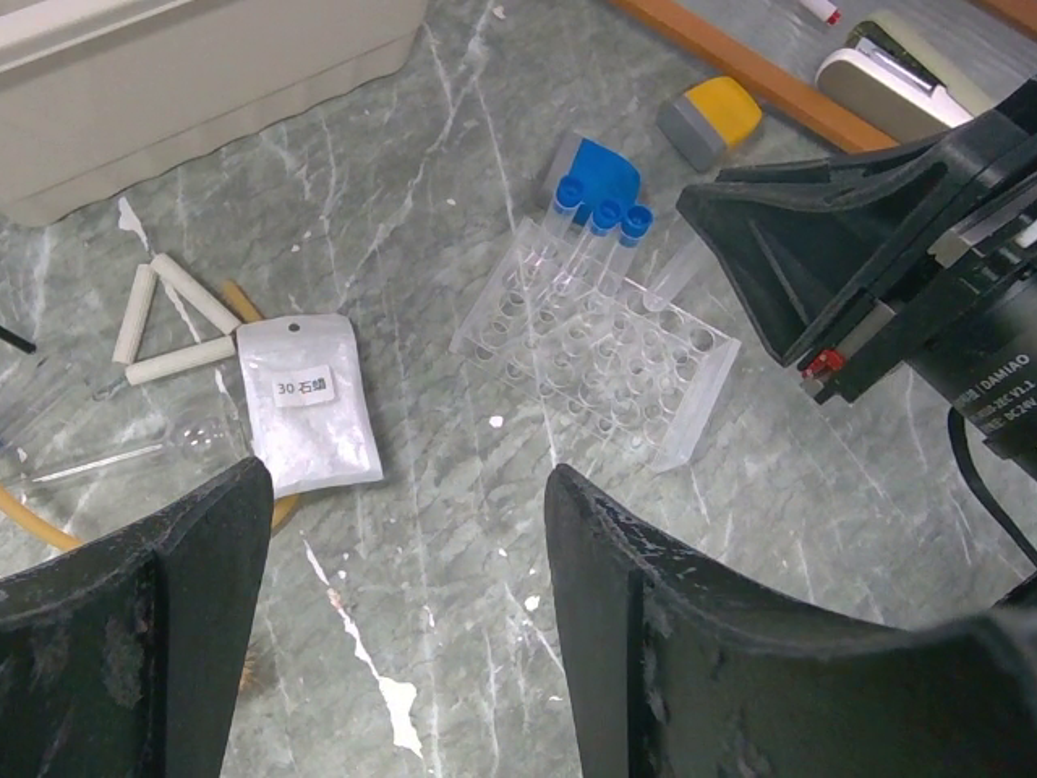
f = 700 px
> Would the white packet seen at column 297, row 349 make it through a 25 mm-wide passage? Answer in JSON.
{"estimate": false}
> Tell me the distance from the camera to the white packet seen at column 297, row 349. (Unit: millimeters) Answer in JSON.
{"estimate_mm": 358}
